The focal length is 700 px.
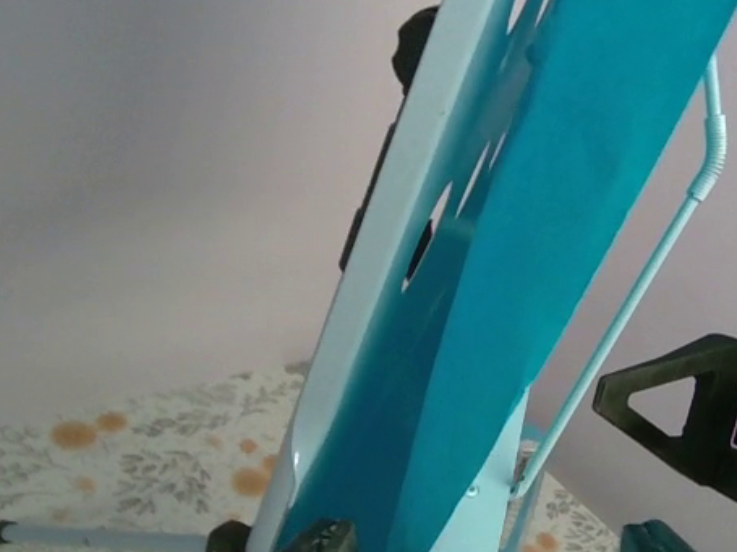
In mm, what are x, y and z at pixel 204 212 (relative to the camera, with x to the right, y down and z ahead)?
(-160, -63, 738)

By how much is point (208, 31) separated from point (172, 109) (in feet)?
0.24

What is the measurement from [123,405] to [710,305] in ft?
2.25

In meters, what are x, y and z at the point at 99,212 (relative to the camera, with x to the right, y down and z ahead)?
(-0.235, -0.055, 0.667)

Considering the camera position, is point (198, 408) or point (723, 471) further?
point (198, 408)

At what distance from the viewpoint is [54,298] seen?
69.1cm

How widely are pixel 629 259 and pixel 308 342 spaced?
17.19 inches

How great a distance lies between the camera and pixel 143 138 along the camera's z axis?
651 mm

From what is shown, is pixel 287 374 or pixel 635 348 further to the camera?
pixel 287 374

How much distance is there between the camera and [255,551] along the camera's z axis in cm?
39.2

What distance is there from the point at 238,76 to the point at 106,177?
14.7 centimetres

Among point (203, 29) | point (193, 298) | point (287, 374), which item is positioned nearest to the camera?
point (203, 29)

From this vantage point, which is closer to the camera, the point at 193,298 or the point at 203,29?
the point at 203,29

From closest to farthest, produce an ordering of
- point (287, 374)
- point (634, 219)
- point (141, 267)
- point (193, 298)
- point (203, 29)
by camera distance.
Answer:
point (203, 29), point (141, 267), point (193, 298), point (634, 219), point (287, 374)

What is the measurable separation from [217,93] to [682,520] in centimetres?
74.1

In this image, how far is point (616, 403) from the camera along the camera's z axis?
26.7cm

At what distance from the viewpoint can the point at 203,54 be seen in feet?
2.10

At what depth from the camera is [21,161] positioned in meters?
0.60

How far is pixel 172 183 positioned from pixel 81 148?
90 mm

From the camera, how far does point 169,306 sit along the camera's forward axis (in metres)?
0.78

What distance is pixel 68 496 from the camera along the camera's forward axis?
68.7cm

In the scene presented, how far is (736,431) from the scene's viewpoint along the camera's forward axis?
0.28 m

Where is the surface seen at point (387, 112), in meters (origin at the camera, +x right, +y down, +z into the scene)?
(0.025, -0.185, 0.809)
